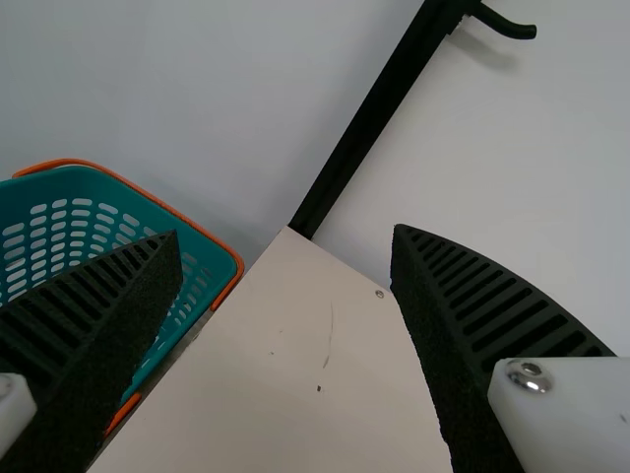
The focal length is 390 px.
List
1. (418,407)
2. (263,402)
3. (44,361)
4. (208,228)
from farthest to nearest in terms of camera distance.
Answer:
(208,228) → (418,407) → (263,402) → (44,361)

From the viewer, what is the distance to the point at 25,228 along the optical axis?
46.9 cm

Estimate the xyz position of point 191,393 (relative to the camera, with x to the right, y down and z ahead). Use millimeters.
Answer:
(-104, 138, 322)

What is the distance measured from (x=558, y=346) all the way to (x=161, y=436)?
298 mm

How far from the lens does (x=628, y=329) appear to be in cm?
58.4

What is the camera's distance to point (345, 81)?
20.68 inches

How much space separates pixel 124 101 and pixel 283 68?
0.283 m

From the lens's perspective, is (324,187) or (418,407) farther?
(324,187)

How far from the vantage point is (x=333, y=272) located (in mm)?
545

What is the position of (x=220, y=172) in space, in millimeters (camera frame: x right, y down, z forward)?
(-158, -95, 639)

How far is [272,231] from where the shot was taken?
663 mm

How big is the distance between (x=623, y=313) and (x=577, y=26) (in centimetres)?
41.9

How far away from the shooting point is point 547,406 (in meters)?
0.062

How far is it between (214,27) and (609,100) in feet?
1.728

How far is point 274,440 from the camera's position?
0.328 metres

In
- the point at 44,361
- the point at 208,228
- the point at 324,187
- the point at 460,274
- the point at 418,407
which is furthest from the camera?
the point at 208,228

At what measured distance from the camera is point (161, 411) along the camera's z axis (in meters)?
0.300

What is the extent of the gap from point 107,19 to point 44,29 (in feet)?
0.397

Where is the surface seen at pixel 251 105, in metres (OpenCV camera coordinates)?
(-0.095, -0.186, 0.575)

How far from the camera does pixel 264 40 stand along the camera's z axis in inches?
20.83

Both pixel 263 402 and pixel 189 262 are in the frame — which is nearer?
pixel 263 402

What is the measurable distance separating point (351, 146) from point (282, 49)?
16.8cm
